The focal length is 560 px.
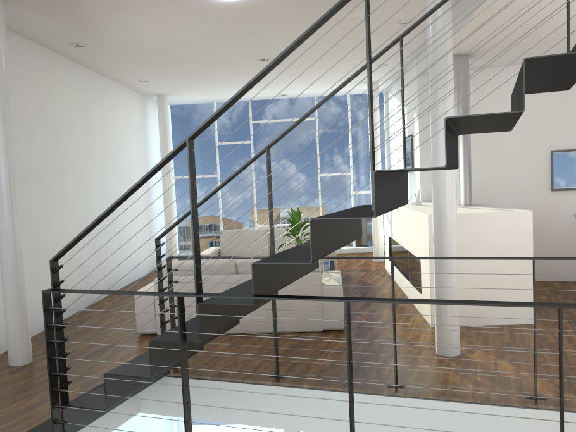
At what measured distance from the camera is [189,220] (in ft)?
28.8

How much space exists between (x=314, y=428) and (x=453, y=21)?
3163 millimetres

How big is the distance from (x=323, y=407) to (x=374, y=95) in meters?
5.20

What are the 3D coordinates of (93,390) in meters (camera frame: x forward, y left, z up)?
(2.71, 0.95, -0.85)

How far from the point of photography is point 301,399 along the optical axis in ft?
10.3

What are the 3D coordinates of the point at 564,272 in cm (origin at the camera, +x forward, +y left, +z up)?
(572, -279, -57)

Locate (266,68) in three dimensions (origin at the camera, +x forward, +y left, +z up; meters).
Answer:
(2.10, 0.08, 0.55)

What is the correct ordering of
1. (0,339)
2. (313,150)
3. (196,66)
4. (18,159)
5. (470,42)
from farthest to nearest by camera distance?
(313,150) > (196,66) > (470,42) > (18,159) > (0,339)

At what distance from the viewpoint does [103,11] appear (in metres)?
3.97

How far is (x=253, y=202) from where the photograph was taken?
343 inches

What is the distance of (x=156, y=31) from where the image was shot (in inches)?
179

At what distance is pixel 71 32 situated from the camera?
14.6 ft

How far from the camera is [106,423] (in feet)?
10.5

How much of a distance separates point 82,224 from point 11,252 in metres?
1.84

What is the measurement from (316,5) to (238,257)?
2013 millimetres

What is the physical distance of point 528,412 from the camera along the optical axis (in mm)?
2757

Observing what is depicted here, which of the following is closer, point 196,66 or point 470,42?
point 470,42

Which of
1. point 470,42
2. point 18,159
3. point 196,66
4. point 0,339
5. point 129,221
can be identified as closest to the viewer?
point 0,339

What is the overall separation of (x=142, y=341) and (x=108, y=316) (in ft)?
3.37

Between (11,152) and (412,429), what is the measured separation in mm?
2987

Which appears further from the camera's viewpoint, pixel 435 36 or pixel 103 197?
pixel 103 197

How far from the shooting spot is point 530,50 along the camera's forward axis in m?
5.06
